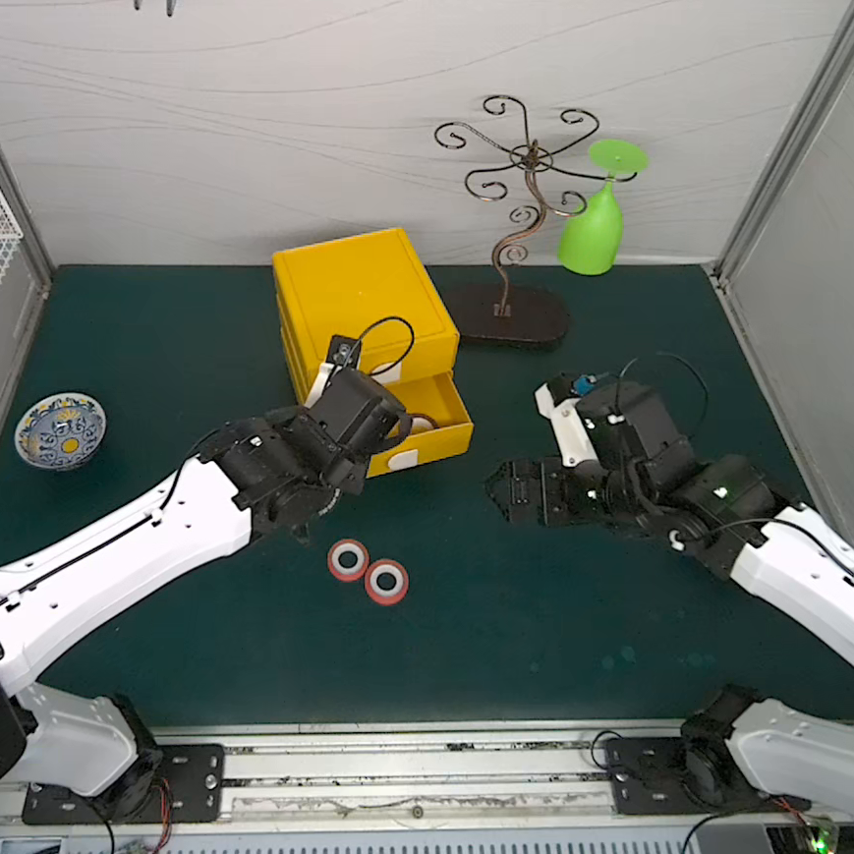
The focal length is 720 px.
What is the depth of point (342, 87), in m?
1.009
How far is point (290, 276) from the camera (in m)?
0.928
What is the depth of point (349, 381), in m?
0.581
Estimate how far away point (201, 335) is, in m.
1.179
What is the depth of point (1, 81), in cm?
99.9
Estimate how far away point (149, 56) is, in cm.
96.9
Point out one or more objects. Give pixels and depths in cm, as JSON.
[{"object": "bronze scroll metal stand", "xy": [498, 311], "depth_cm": 115.4}, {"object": "green plastic wine glass", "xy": [591, 228], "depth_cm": 96.6}]
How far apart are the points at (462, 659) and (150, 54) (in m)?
0.871
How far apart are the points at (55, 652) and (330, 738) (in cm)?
44.4
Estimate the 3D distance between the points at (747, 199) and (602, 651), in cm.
75.9
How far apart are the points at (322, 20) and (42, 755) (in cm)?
85.1
